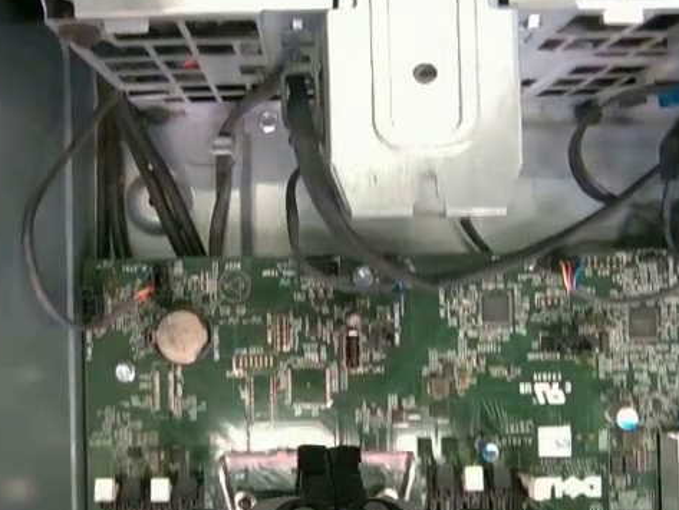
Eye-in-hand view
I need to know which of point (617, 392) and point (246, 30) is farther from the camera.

point (617, 392)

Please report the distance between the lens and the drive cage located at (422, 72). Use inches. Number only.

5.7

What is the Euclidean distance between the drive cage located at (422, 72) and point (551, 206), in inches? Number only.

4.8

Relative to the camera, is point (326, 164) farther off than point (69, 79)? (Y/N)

N

